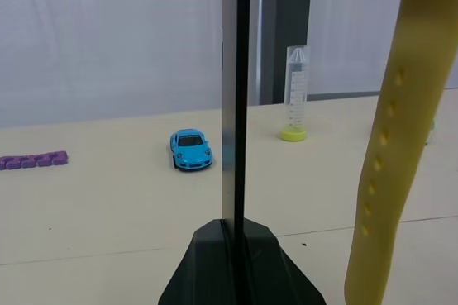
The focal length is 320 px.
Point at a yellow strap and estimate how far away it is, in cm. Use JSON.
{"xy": [430, 24], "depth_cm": 5.2}
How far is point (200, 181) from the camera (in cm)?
35.6
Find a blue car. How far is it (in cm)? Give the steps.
Location: (189, 145)
Endpoints: (172, 152), (208, 146)
Span in pixels = sqrt((208 - 172)**2 + (152 - 146)**2) = 36 px
True span ~ 4.5 cm
Distance from the camera = focal length * true span / span in pixels = 320 * 4.5 / 36 = 40.0 cm
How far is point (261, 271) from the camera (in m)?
0.07
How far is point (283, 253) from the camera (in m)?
0.07
